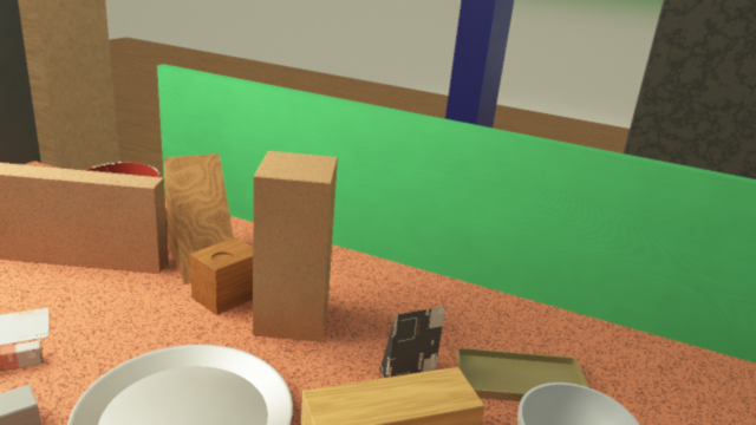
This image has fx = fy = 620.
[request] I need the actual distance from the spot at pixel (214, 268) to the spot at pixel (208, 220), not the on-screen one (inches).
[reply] 5
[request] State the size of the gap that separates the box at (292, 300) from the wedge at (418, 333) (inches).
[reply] 3
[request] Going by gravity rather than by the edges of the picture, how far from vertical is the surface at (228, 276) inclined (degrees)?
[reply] 0
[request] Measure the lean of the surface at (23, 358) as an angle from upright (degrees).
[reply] 1
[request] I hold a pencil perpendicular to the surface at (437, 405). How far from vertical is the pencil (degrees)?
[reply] 0
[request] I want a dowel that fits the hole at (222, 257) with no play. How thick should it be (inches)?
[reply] 1
